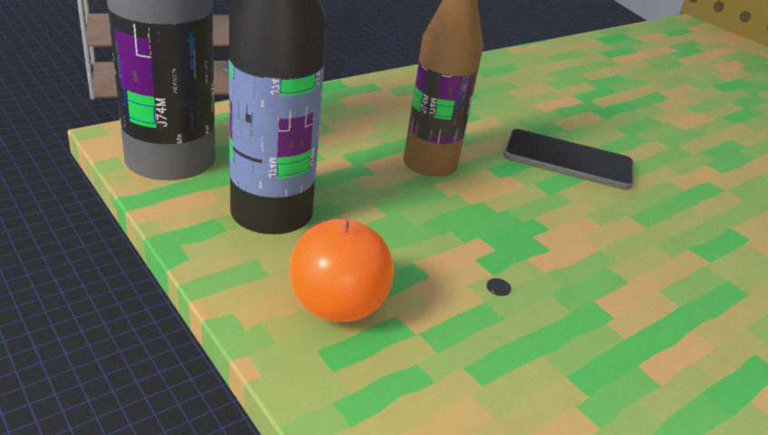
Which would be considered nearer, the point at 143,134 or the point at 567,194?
the point at 143,134

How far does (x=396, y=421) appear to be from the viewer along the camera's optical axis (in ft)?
1.534

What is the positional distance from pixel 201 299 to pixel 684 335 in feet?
1.291

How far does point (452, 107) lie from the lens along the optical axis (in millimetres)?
686

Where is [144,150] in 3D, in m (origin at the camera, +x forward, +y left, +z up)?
(0.648, 0.224, 0.062)

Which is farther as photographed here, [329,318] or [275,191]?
[275,191]

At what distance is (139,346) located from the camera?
1439 millimetres

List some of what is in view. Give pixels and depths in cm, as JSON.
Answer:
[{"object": "phone", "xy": [570, 159], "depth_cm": 78.3}]

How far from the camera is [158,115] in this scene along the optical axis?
2.051ft

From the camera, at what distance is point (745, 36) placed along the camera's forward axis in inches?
49.47

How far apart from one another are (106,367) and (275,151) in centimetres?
100.4

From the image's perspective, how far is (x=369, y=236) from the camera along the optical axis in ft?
1.685

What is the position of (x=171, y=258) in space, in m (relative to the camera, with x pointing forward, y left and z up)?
(0.575, 0.176, -0.034)

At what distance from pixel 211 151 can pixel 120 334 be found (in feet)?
3.008

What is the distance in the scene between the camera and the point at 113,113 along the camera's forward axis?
7.245 ft

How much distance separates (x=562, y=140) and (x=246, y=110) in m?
0.416

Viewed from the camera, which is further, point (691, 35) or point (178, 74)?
point (691, 35)

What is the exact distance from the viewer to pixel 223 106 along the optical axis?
80.1 cm
